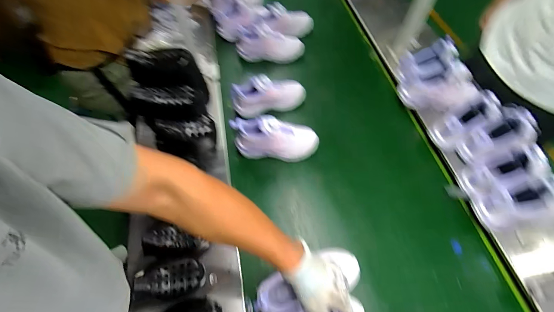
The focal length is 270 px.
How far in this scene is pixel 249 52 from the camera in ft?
3.205

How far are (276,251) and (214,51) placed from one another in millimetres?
883

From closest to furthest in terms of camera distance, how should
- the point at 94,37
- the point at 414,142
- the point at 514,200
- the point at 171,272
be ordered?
the point at 171,272, the point at 514,200, the point at 414,142, the point at 94,37

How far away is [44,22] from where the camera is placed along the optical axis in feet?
2.891

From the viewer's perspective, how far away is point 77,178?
23.3 centimetres

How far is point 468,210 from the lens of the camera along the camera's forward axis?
65.1cm

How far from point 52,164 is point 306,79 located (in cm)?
85.7

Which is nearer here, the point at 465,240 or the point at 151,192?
the point at 151,192

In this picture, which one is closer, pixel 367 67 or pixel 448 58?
pixel 448 58

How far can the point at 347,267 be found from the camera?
1.893ft

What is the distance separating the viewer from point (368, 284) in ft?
2.425

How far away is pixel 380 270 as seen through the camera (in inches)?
29.12

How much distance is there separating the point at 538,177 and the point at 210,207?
656mm

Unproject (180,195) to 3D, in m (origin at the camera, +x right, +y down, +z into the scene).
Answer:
(-0.115, 0.047, 0.324)

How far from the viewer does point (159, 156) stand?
0.322 metres

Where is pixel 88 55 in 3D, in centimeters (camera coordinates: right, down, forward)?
(-66.5, -35.3, 95.3)

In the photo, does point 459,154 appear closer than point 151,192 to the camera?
No

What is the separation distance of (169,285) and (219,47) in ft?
2.844

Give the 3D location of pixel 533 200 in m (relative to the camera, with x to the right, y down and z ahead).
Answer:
(0.531, 0.092, 0.560)

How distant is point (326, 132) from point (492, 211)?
1.680ft

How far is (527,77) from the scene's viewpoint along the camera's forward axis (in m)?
0.724

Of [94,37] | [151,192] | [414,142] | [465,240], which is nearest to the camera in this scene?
[151,192]

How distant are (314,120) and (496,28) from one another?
572 mm
